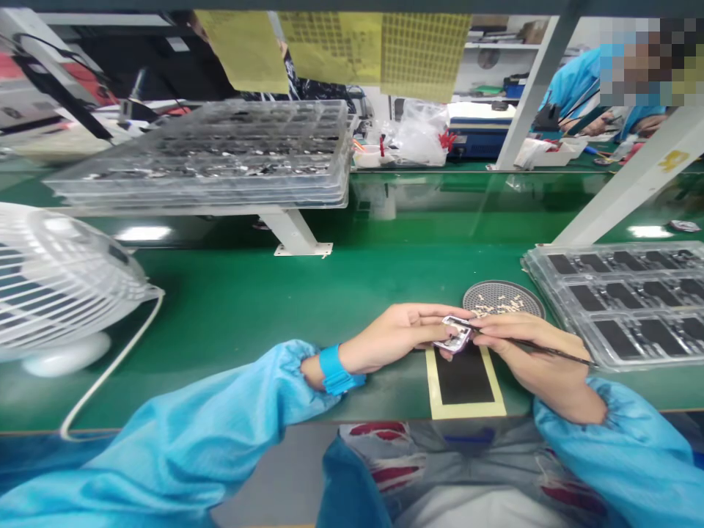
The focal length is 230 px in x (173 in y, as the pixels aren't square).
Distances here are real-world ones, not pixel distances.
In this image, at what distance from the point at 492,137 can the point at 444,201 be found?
0.292 m

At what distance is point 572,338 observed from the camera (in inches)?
6.49

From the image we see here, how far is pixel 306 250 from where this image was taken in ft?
1.440

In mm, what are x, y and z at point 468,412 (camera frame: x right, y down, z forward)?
(124, 214, 225)

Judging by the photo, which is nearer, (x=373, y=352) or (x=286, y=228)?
(x=373, y=352)

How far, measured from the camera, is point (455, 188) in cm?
74.7

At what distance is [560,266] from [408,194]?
2.032ft

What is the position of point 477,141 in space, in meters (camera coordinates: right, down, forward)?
(0.375, -0.499, 0.615)

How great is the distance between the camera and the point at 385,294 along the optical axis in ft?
1.209

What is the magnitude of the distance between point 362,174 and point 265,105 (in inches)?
11.07

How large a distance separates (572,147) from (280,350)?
96.9 centimetres

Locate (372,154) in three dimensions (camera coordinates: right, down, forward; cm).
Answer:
(6.0, -41.6, 65.3)

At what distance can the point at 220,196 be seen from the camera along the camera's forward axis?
32.3 centimetres

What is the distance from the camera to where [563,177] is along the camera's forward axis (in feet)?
2.293

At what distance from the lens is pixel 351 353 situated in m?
0.228

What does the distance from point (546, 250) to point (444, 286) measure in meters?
0.185

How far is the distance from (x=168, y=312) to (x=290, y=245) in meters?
0.222

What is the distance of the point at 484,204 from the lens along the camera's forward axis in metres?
0.739

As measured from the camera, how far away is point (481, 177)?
2.188 feet
